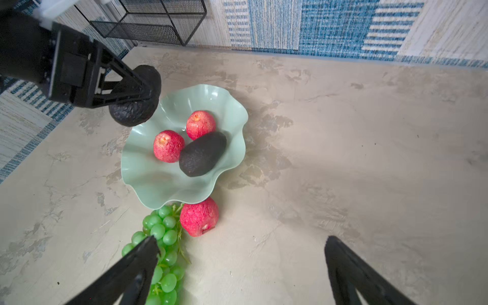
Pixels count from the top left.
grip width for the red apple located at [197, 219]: 5.3 centimetres
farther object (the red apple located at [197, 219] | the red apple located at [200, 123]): The red apple located at [200, 123]
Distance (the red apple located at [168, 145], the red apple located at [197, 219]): 13.9 centimetres
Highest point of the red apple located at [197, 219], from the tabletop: 5.4 centimetres
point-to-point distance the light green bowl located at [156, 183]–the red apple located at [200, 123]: 12.2 centimetres
